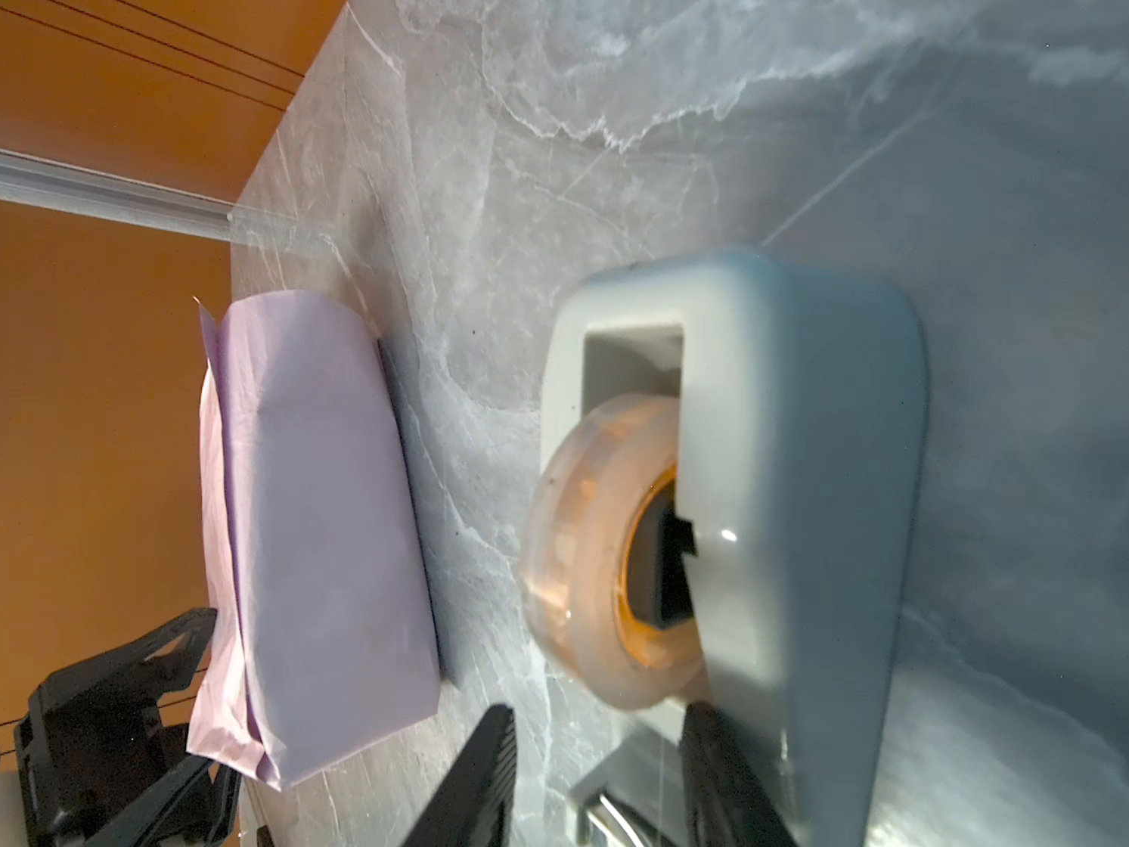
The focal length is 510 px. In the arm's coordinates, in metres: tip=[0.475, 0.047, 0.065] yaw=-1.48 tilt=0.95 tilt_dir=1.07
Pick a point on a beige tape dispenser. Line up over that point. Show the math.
Beige tape dispenser: at (807, 471)
Spot straight below the gripper: (654, 698)
Gap right in the picture ~ 0.038 m
Gap up in the picture ~ 0.046 m
Picture right, in the arm's axes = (cos(yaw), sin(yaw)) = (cos(-1.48), sin(-1.48)) = (0.091, -0.996)
Picture up, in the arm's axes = (-sin(yaw), cos(yaw)) = (0.996, 0.091)
Move = gap right * picture right + gap up * picture up = 0.038 * (0.091, -0.996) + 0.046 * (0.996, 0.091) = (0.049, -0.034) m
Target = tip + move = (0.475, 0.047) + (0.049, -0.034) = (0.524, 0.013) m
Distance to move = sqrt(0.049**2 + (-0.034)**2) = 0.060 m
Lined up before moving (within 0.02 m)? 0.060 >= 0.02, so no
